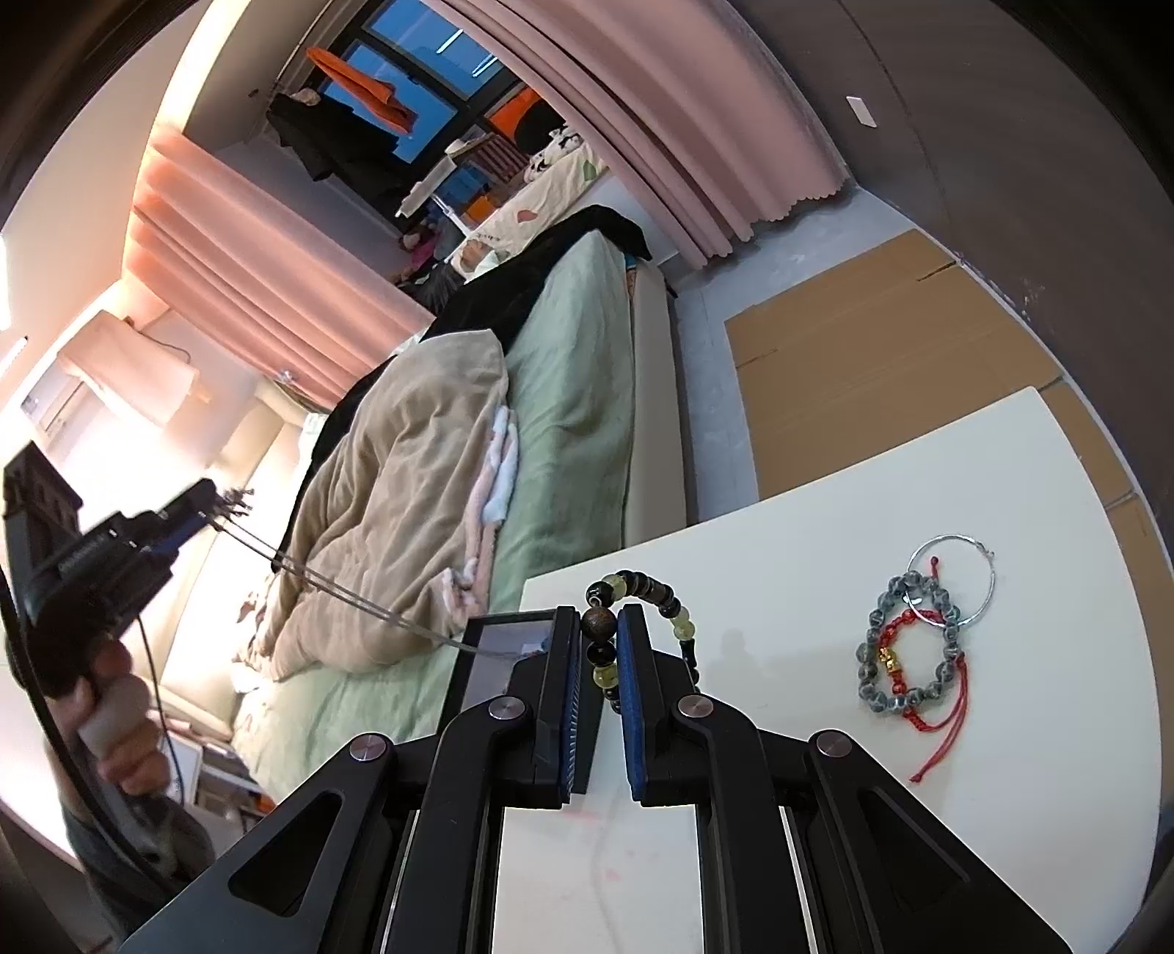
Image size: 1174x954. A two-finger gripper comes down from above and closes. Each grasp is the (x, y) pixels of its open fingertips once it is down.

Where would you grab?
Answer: [[908, 729], [910, 561]]

